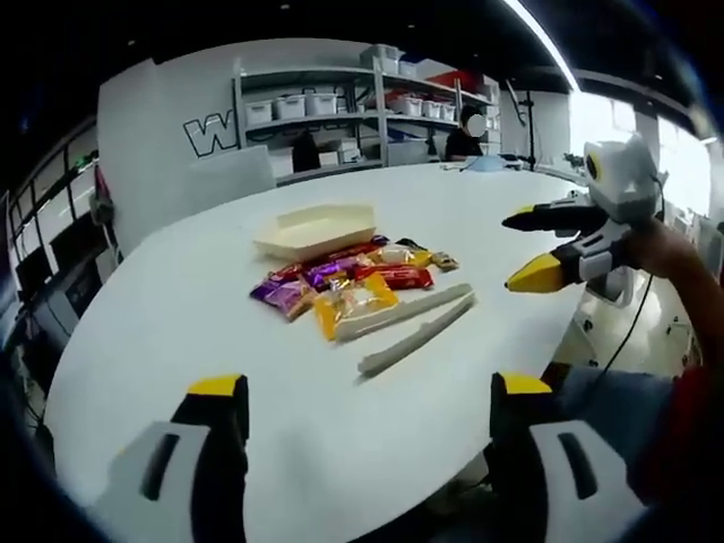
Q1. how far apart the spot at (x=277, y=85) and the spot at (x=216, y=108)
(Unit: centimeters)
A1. 70.5 cm

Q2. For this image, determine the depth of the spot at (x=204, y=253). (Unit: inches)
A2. 16.4 in

